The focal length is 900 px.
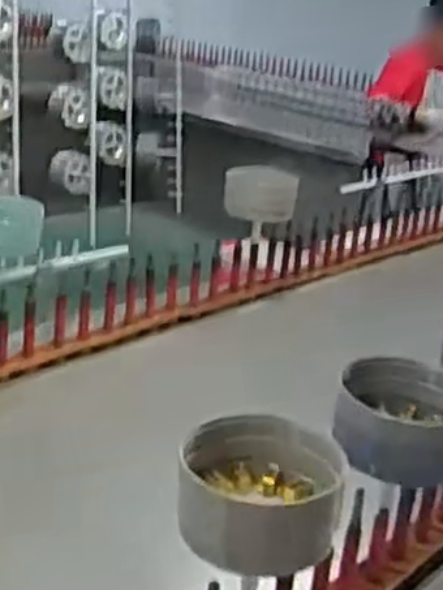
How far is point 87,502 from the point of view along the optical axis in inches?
48.69

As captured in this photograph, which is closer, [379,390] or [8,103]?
[379,390]

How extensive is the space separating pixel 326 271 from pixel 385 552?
3.653 feet

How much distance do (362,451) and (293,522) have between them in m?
0.186

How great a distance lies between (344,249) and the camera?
2078 millimetres

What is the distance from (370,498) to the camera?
926 millimetres

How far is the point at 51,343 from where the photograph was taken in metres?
1.452

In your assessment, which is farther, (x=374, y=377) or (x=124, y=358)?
(x=124, y=358)

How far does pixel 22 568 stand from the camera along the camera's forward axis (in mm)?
1219

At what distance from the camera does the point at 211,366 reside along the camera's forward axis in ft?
4.387

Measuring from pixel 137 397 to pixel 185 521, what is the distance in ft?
1.681

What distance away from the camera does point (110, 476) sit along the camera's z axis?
48.58 inches

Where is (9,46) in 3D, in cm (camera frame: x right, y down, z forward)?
(-63.5, -74.7, 265.1)

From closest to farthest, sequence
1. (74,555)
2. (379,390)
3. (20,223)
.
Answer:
(379,390)
(74,555)
(20,223)

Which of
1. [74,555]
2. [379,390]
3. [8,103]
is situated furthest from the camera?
[8,103]

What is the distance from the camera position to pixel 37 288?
1.398 metres

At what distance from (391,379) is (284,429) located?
197mm

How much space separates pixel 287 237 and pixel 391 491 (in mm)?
949

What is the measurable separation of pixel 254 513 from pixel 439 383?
1.013ft

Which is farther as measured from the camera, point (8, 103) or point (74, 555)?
point (8, 103)

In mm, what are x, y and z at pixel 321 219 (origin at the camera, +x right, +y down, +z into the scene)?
(211, -162, 1901)

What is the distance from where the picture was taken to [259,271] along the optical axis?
6.012 feet

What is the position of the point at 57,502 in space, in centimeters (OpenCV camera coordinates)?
(-22.2, 27.8, 125.3)
